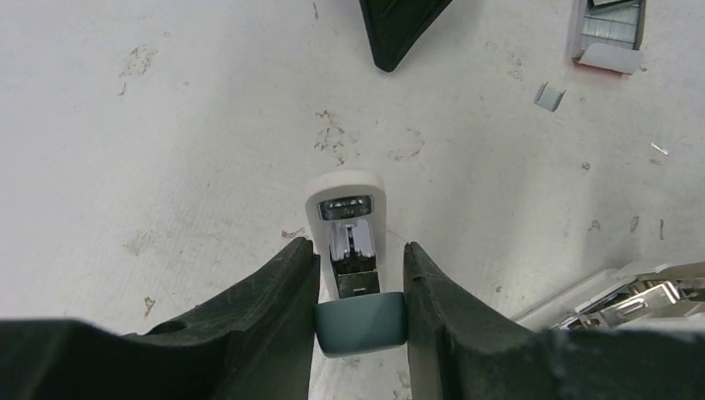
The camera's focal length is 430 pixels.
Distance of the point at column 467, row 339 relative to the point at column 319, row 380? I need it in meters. 0.205 m
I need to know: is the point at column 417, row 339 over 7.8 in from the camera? no
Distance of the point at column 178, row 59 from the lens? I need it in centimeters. 29.0 cm
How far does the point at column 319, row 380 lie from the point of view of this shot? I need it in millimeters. 249 mm
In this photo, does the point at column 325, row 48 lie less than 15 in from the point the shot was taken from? yes
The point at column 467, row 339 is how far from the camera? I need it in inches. 2.6 in
